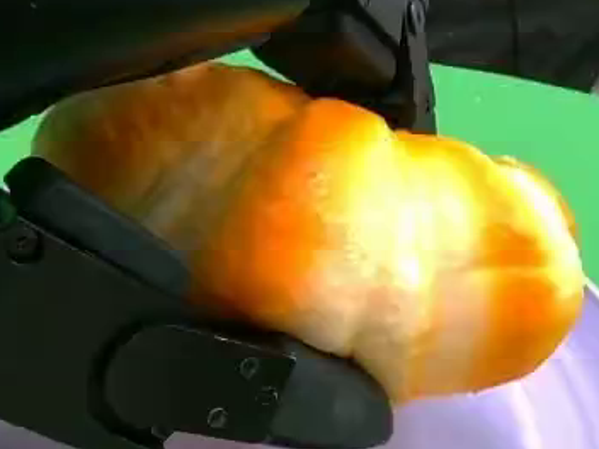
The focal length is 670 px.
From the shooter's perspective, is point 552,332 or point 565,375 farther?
point 565,375

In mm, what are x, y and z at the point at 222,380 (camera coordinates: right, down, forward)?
(-11, 21, 94)

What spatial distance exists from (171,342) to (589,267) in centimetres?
22.9

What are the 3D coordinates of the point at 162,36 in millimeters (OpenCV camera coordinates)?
(-15, -20, 71)

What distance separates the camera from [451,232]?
0.377ft

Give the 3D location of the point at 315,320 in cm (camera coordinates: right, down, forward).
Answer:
(0.2, 1.5, 10.2)

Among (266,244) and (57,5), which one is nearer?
(57,5)

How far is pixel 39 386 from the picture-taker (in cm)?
8.5

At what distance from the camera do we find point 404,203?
4.43 inches

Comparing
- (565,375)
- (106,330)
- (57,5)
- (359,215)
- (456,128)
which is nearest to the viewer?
(57,5)

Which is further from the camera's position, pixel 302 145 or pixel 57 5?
pixel 302 145

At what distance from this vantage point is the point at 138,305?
0.088m

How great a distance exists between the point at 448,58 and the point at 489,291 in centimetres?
85.7

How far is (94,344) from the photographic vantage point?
0.284 feet

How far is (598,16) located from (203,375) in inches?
37.21

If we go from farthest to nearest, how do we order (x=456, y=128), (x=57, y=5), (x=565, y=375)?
(x=456, y=128), (x=565, y=375), (x=57, y=5)

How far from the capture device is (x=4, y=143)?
0.860 feet

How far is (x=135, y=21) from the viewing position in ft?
0.222

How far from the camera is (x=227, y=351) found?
92mm

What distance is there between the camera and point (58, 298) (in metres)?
0.083

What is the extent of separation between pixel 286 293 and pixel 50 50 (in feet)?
0.167
